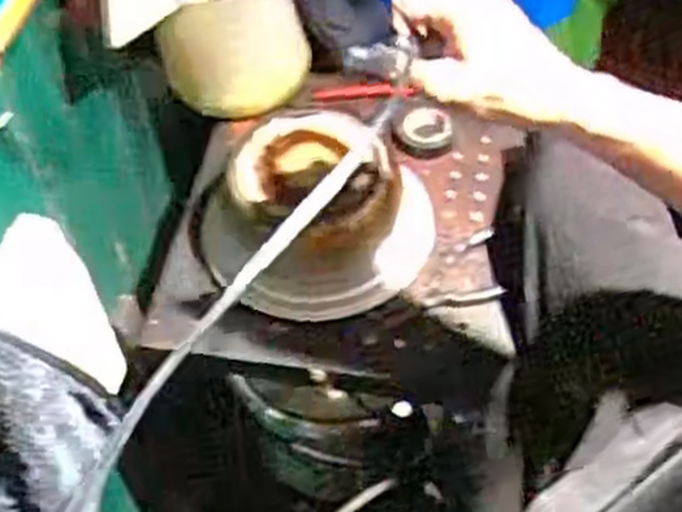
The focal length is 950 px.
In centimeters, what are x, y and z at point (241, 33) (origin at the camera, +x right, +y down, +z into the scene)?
(-9.3, -20.8, 87.6)

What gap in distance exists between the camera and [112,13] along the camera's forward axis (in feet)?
2.404

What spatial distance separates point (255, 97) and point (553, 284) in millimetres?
372

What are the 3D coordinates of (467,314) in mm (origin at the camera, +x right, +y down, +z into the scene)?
(106, 49, 801)

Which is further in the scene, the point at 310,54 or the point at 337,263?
the point at 310,54

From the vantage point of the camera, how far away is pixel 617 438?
0.606m

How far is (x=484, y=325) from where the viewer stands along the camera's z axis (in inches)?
31.26

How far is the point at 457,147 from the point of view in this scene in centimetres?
90.6

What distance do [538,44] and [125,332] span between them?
0.425 metres

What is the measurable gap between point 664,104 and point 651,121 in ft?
0.041

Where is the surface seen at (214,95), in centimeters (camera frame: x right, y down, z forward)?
(-12.2, -15.4, 90.3)

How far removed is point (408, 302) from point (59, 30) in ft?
1.197

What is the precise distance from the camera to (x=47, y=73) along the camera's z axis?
795mm

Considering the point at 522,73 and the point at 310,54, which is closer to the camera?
the point at 522,73

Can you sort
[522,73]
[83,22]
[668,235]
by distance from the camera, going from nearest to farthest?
[522,73], [668,235], [83,22]

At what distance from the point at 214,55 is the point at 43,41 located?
0.543ft

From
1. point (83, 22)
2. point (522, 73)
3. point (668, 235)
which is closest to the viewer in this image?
point (522, 73)

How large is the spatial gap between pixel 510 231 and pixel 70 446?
0.455 m

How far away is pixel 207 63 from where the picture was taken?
87.1 centimetres

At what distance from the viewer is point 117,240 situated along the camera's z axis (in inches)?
38.50

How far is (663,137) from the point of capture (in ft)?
1.713

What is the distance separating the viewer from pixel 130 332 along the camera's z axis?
79.5 centimetres
